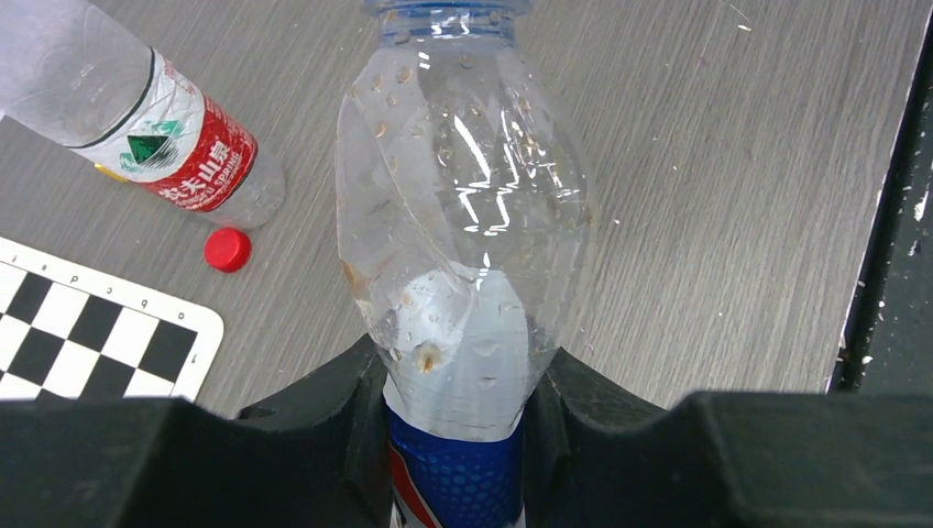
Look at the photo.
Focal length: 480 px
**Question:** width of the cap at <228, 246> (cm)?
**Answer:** about 3.3 centimeters

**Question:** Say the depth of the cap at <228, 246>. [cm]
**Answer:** about 33.4 centimeters

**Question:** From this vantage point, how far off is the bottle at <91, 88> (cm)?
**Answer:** about 21.3 centimeters

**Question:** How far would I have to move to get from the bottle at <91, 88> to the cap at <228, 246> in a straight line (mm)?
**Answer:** about 138 millimeters

